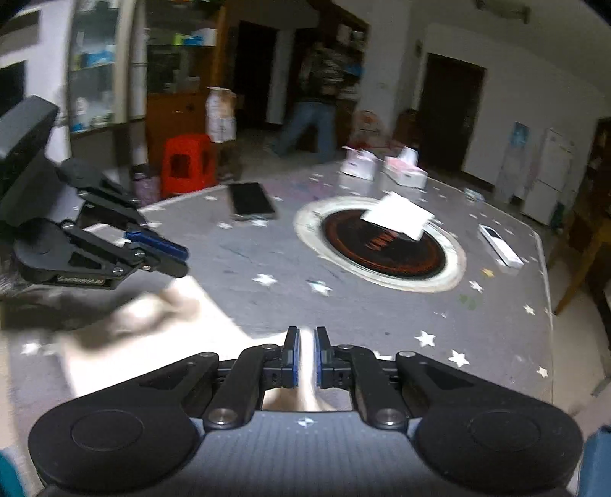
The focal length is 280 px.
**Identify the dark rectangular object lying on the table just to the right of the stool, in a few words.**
A black smartphone

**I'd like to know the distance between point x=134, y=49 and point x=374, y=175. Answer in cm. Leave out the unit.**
177.1

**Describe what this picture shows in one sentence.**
A robot's black gripper is in front of a grey table with white stars, where a cream-coloured cloth, a phone and a round black cooktop can be seen, with a second gripper at the left and a home interior behind.

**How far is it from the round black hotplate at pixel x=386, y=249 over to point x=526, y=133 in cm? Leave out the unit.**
457.7

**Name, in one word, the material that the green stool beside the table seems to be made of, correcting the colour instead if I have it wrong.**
Red

